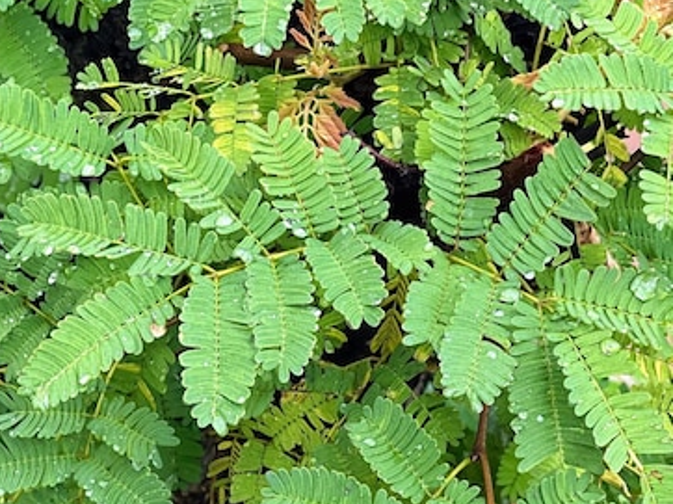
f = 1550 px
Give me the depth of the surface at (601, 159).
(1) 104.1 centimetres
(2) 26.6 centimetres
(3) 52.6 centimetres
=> (3) 52.6 centimetres
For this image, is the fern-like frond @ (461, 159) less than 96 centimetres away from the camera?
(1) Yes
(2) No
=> (1) Yes
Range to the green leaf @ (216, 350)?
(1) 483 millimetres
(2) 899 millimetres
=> (1) 483 millimetres
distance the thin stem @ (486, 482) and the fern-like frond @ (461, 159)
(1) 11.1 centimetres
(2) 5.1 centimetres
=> (1) 11.1 centimetres
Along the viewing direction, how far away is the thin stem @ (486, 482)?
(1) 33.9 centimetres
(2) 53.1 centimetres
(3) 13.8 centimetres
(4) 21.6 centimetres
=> (2) 53.1 centimetres
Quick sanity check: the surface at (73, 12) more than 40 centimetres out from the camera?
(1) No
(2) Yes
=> (2) Yes
